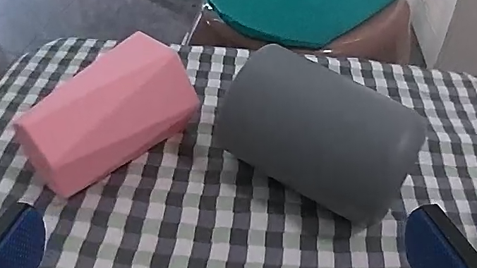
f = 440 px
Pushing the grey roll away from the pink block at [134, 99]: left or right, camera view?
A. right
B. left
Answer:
A
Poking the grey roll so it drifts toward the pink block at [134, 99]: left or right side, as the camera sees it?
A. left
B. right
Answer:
B
